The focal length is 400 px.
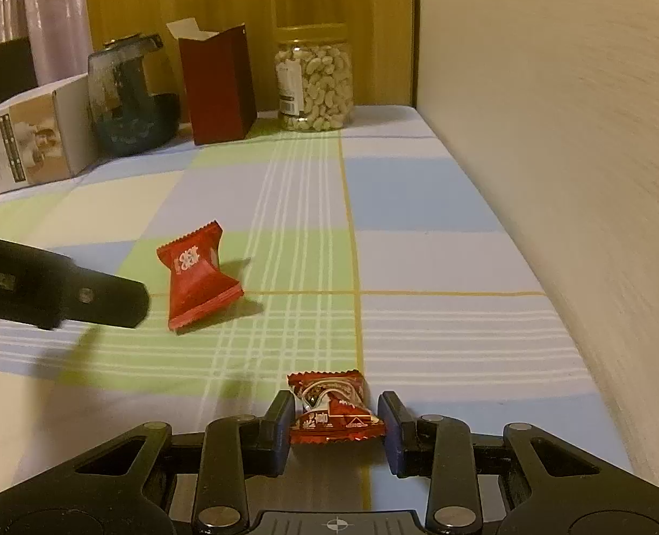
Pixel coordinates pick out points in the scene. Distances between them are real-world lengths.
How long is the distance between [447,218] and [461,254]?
0.049 meters

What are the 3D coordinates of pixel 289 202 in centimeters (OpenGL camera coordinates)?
(-3.3, 5.4, -33.4)

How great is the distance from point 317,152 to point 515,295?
0.277 m

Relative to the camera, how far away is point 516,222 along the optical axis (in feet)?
0.909

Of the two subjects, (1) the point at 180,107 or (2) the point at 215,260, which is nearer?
(2) the point at 215,260

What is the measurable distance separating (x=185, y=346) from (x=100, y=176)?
35.9cm

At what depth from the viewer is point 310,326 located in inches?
8.40

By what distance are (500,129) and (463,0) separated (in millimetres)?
163

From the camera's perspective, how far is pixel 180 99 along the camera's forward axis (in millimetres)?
532

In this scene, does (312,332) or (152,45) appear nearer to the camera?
(312,332)

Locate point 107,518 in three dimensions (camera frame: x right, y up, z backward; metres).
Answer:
(-0.036, -0.039, -0.048)

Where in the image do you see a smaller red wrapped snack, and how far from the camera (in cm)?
[332,411], 12.8 cm

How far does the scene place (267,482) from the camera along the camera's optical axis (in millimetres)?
142

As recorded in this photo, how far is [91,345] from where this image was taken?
0.209 m

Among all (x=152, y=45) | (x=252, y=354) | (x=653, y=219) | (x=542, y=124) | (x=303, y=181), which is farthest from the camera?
(x=152, y=45)

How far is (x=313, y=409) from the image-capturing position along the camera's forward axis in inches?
5.18

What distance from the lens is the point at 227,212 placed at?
12.90 inches

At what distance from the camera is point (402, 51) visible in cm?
53.5
